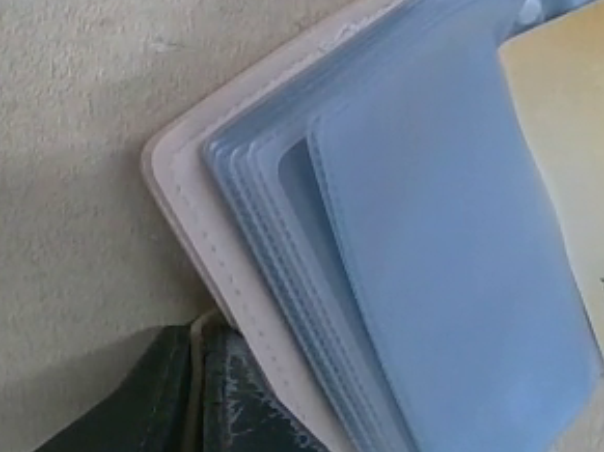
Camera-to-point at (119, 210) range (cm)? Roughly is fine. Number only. 14
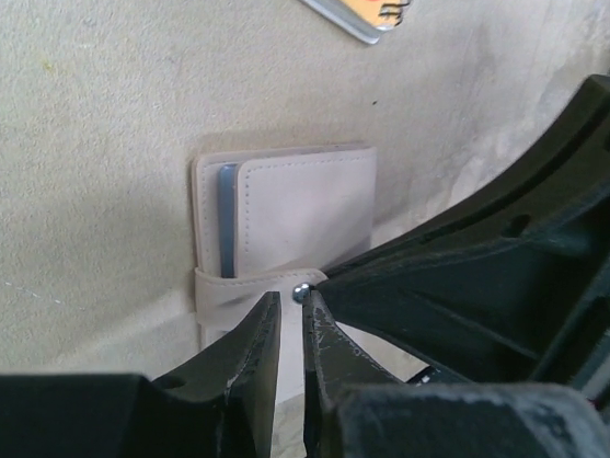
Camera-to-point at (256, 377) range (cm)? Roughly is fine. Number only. 8
